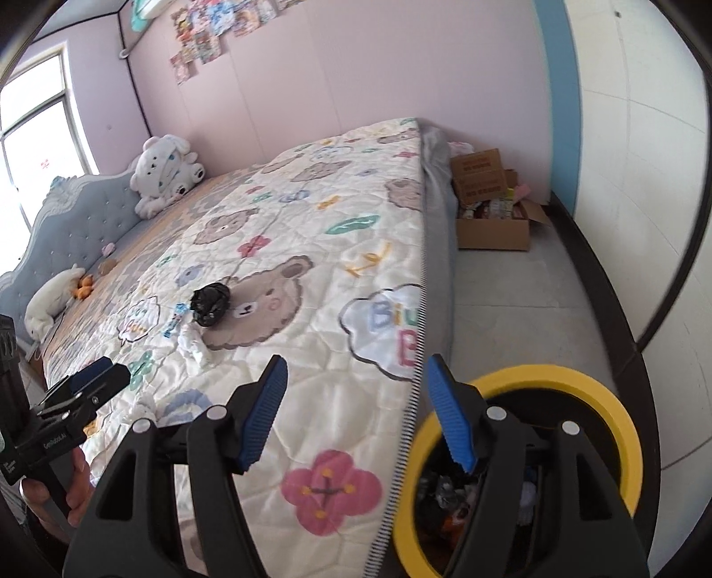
Operator: Is the surface at (337, 98) less than 800 mm from the camera? Return a boolean.
Robot: False
Operator: Is the surface at (206, 228) less than 400 mm from the camera? Return a boolean.
Robot: False
Operator: Is the surface at (574, 255) less than 1800 mm from the camera? Return a boolean.
Robot: True
